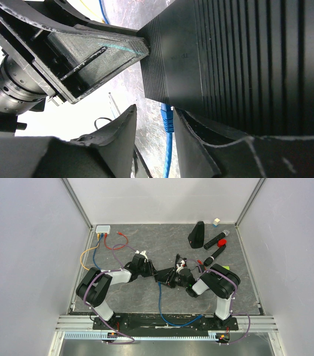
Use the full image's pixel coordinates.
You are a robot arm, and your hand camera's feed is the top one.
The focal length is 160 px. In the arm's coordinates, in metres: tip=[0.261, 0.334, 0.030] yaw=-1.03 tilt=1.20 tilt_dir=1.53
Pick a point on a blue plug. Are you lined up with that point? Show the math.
Blue plug: at (166, 115)
Where the gripper would land if it went straight down: (162, 106)
Error right in the image ≈ 0.008 m
Error up in the image ≈ -0.006 m
Image right, in the arm's axes = (cos(yaw), sin(yaw)) = (cos(-1.03), sin(-1.03)) = (0.515, -0.857)
Image up, in the arm's axes = (-sin(yaw), cos(yaw)) = (0.857, 0.515)
Move = error right × image right + error up × image up = 0.008 × (0.515, -0.857) + (-0.006) × (0.857, 0.515) = (-0.001, -0.010) m
Goal = tip + move = (0.261, 0.334) + (-0.001, -0.010) = (0.260, 0.324) m
Distance to move = √((-0.001)² + (-0.010)²) = 0.010 m
Lined up (within 0.02 m)? 0.010 < 0.02, so yes
